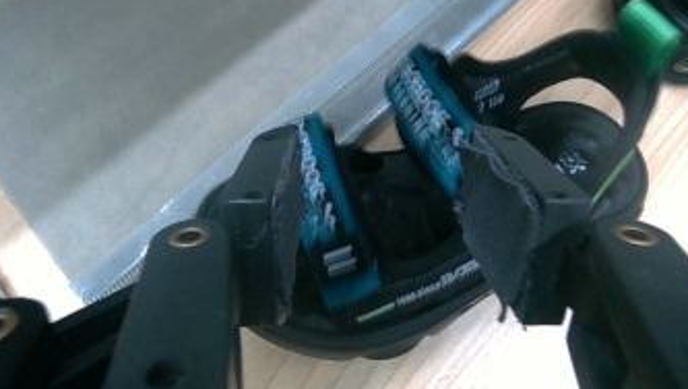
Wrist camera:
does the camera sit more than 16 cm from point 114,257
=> Yes
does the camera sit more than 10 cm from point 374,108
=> Yes
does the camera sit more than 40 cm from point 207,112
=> No
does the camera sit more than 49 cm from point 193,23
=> No
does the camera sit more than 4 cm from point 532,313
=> Yes
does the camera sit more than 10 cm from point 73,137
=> Yes
